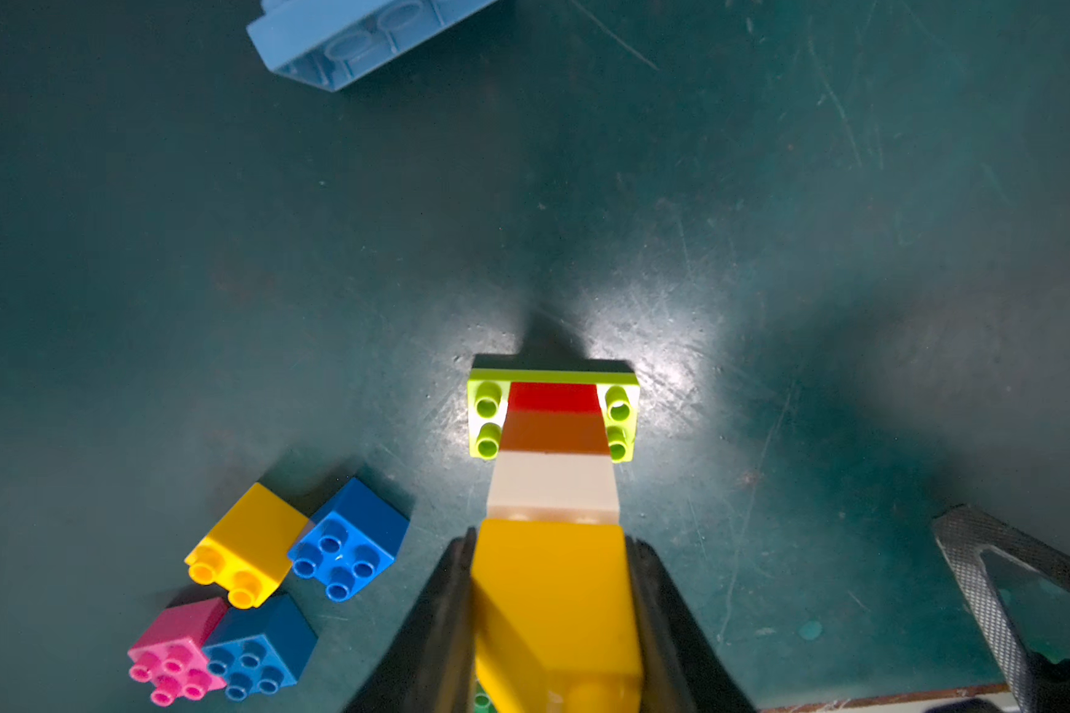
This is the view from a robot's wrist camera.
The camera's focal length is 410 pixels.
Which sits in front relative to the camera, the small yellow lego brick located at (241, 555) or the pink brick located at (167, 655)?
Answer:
small yellow lego brick
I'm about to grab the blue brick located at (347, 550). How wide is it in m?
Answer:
0.033
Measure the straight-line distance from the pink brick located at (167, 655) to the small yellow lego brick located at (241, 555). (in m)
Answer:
0.079
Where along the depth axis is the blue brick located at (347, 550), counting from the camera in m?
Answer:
0.163
